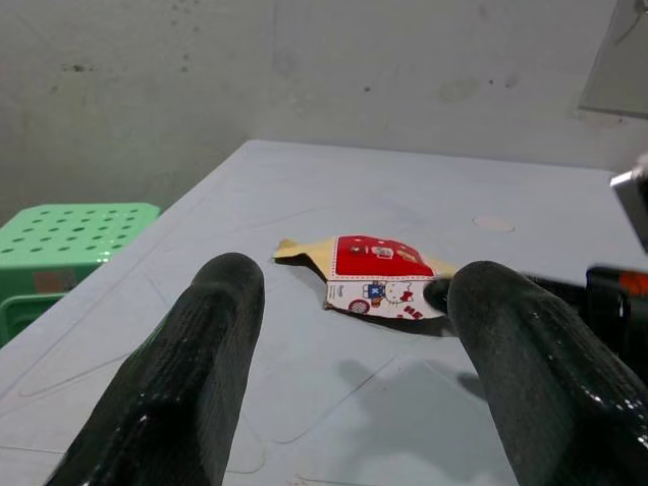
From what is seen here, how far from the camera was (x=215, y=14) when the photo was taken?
32.67 inches

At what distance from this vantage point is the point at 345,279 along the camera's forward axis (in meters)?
0.325

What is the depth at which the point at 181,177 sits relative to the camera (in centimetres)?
92.7

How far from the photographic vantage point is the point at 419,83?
0.868 meters

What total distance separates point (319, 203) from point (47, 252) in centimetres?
46.6

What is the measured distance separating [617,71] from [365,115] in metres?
0.524

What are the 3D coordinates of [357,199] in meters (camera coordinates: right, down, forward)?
(0.045, -0.059, 0.555)

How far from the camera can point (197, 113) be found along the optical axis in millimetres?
883

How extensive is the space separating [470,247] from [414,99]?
538mm

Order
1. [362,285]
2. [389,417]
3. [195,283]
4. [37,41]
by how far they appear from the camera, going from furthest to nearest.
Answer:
1. [37,41]
2. [362,285]
3. [389,417]
4. [195,283]

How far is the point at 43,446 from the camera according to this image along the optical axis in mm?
188

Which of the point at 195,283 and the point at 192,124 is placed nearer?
the point at 195,283

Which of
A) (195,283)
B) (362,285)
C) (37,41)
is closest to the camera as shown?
(195,283)

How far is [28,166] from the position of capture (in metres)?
0.922

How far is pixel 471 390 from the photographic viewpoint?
240 millimetres

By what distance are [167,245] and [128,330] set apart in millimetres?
133

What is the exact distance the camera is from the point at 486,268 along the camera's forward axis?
9.6cm

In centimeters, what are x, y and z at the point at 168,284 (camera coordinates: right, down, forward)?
(-12.1, 3.3, 32.3)

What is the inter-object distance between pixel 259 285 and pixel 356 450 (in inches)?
5.34

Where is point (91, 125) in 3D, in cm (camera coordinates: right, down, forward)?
(-50.1, -25.2, 88.9)

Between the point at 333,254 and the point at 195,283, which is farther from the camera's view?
the point at 333,254

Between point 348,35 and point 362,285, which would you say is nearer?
point 362,285

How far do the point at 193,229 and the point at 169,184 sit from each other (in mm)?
564
